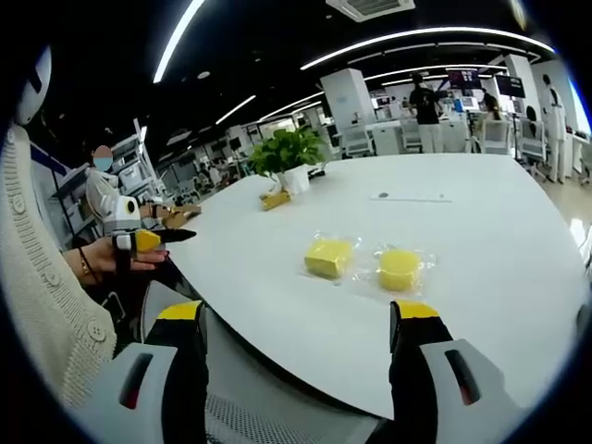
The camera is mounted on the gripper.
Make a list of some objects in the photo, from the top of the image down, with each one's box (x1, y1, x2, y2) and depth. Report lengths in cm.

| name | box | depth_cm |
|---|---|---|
| white office chair | [401, 118, 423, 153] | 249.4 |
| white office chair | [340, 125, 373, 156] | 327.2 |
| green potted plant | [250, 127, 324, 195] | 78.0 |
| computer monitor | [229, 138, 241, 151] | 544.7 |
| yellow box | [262, 191, 290, 211] | 87.0 |
| yellow box | [304, 240, 352, 278] | 39.4 |
| yellow box | [379, 250, 420, 291] | 29.9 |

